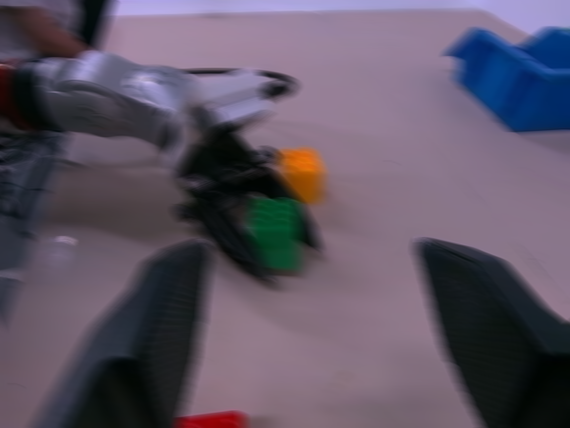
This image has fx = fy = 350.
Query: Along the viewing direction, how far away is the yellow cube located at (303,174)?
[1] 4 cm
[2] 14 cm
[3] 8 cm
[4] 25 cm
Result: 4
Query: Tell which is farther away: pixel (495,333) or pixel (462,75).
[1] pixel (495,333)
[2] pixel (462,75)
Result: 2
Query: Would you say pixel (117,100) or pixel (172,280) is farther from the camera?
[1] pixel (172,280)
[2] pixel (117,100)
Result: 2
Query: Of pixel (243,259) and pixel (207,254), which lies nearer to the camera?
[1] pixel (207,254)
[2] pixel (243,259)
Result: 1
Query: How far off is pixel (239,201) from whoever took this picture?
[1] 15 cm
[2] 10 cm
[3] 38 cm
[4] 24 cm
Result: 4
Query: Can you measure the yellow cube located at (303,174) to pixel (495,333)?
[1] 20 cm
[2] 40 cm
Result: 1
